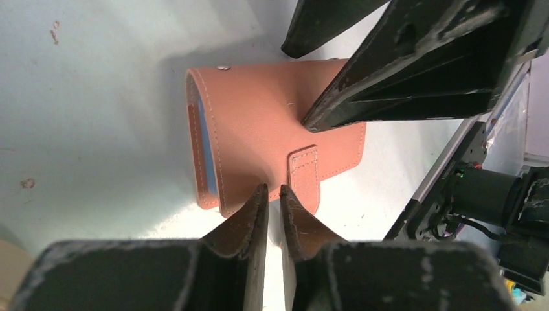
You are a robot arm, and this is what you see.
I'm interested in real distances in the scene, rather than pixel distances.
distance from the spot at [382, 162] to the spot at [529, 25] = 20 cm
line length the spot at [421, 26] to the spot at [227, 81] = 8 cm
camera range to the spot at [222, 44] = 14 cm
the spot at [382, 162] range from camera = 26 cm
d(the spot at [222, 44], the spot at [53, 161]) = 9 cm
